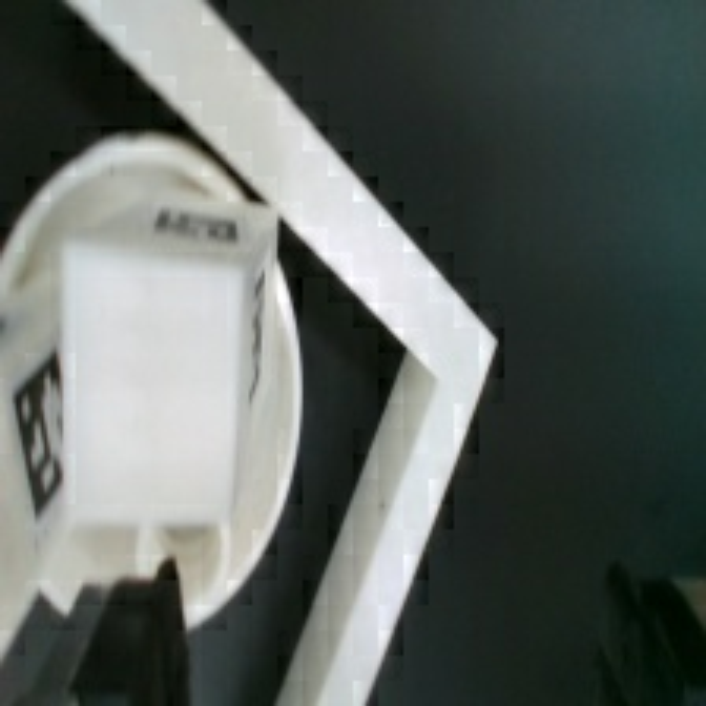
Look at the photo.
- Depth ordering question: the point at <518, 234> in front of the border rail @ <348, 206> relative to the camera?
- No
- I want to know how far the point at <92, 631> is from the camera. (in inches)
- 2.8 inches
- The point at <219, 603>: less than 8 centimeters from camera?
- No
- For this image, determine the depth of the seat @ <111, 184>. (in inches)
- 6.7 inches
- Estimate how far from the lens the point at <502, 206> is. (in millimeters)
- 232 millimeters
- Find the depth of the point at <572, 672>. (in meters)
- 0.300 meters
